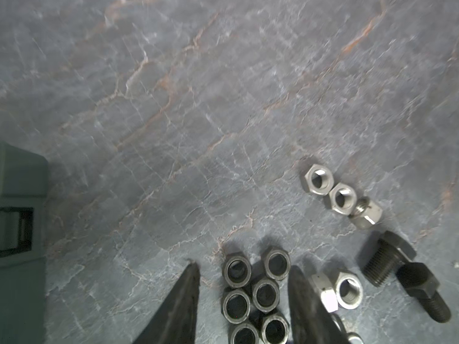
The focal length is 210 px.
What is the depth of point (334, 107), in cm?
20.1
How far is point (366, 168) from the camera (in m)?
0.193
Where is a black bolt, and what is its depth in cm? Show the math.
Location: (395, 253)
Edge pixels: (365, 275), (405, 240)
Apparent size = sqrt((405 - 365)**2 + (275 - 240)**2) = 53 px
Physical size ~ 4.1 cm
Depth = focal length * physical size / apparent size = 210 * 4.1 / 53 = 16.2 cm
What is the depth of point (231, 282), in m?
0.151
